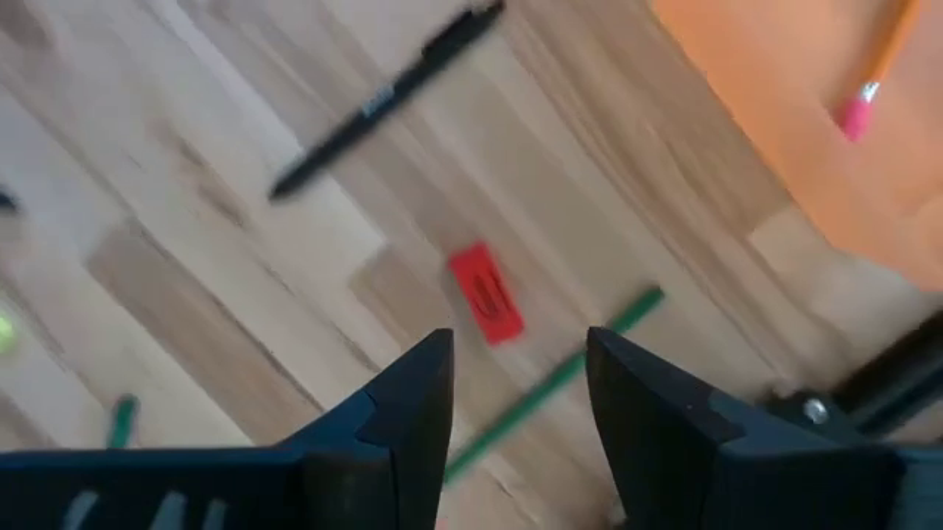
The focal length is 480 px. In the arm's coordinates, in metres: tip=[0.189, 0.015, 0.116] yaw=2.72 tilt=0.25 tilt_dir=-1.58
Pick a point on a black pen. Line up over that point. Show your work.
Black pen: at (386, 100)
Spot straight below the gripper: (529, 269)
Gap right in the picture ≈ -0.069 m
Gap up in the picture ≈ 0.082 m
Picture right, in the arm's axes = (cos(yaw), sin(yaw)) = (cos(2.72), sin(2.72)) = (-0.912, 0.409)
Picture up, in the arm's axes = (-sin(yaw), cos(yaw)) = (-0.409, -0.912)
Move = gap right · picture right + gap up · picture up = -0.069 · (-0.912, 0.409) + 0.082 · (-0.409, -0.912) = (0.029, -0.103) m
Target = tip + move = (0.189, 0.015) + (0.029, -0.103) = (0.218, -0.088) m
Distance to move = √(0.029² + (-0.103)²) = 0.107 m
Already lined up (within 0.02 m)? 0.107 ≥ 0.02, so no
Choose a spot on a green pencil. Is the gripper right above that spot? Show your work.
Green pencil: at (553, 386)
Spot straight below the gripper: (529, 269)
Gap right in the picture ≈ 0.013 m
Gap up in the picture ≈ -0.061 m
Picture right, in the arm's axes = (cos(yaw), sin(yaw)) = (cos(2.72), sin(2.72)) = (-0.912, 0.409)
Picture up, in the arm's axes = (-sin(yaw), cos(yaw)) = (-0.409, -0.912)
Move = gap right · picture right + gap up · picture up = 0.013 · (-0.912, 0.409) + (-0.061) · (-0.409, -0.912) = (0.013, 0.061) m
Target = tip + move = (0.189, 0.015) + (0.013, 0.061) = (0.202, 0.076) m
Distance to move = √(0.013² + 0.061²) = 0.062 m
Lined up (within 0.02 m)? 0.062 ≥ 0.02, so no
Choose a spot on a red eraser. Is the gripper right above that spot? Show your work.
Red eraser: at (486, 292)
Spot straight below the gripper: (529, 269)
Gap right in the picture ≈ -0.020 m
Gap up in the picture ≈ -0.011 m
Picture right, in the arm's axes = (cos(yaw), sin(yaw)) = (cos(2.72), sin(2.72)) = (-0.912, 0.409)
Picture up, in the arm's axes = (-sin(yaw), cos(yaw)) = (-0.409, -0.912)
Move = gap right · picture right + gap up · picture up = -0.020 · (-0.912, 0.409) + (-0.011) · (-0.409, -0.912) = (0.023, 0.002) m
Target = tip + move = (0.189, 0.015) + (0.023, 0.002) = (0.212, 0.017) m
Distance to move = √(0.023² + 0.002²) = 0.023 m
Lined up (within 0.02 m)? 0.023 ≥ 0.02, so no
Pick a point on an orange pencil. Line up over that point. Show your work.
Orange pencil: at (870, 66)
Spot straight below the gripper: (529, 269)
Gap right in the picture ≈ 0.154 m
Gap up in the picture ≈ 0.096 m
Picture right, in the arm's axes = (cos(yaw), sin(yaw)) = (cos(2.72), sin(2.72)) = (-0.912, 0.409)
Picture up, in the arm's axes = (-sin(yaw), cos(yaw)) = (-0.409, -0.912)
Move = gap right · picture right + gap up · picture up = 0.154 · (-0.912, 0.409) + 0.096 · (-0.409, -0.912) = (-0.180, -0.025) m
Target = tip + move = (0.189, 0.015) + (-0.180, -0.025) = (0.009, -0.010) m
Distance to move = √((-0.180)² + (-0.025)²) = 0.182 m
Already lined up (within 0.02 m)? 0.182 ≥ 0.02, so no
